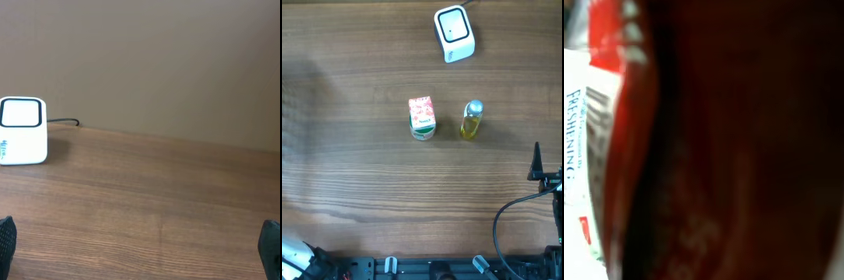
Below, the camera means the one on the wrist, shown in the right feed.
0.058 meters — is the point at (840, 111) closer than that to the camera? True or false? False
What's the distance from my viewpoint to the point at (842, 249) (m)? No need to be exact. Seen from the camera, the point at (842, 249) lies at a depth of 0.13 meters.
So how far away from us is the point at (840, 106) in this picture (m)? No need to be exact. The camera's distance to the point at (840, 106) comes out to 0.14 meters.
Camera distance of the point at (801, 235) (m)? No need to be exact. The point at (801, 235) has a depth from the camera of 0.13 meters.
